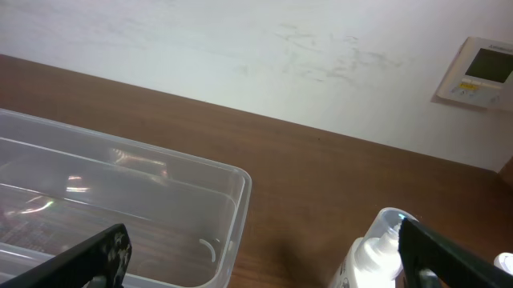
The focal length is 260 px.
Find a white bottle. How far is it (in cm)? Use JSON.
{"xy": [371, 267], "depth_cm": 17.5}
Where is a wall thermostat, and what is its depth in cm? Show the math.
Location: (476, 84)
Edges: (473, 104), (486, 39)
Size in the image = sqrt((486 - 473)^2 + (104 - 39)^2) = 66 px
Physical size: about 13.3 cm
Distance from the camera = focal length * physical size / size in the image = 260 * 13.3 / 66 = 52.4 cm
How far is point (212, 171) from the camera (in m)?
0.27
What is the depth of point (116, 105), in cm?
53.6
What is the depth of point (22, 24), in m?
0.60
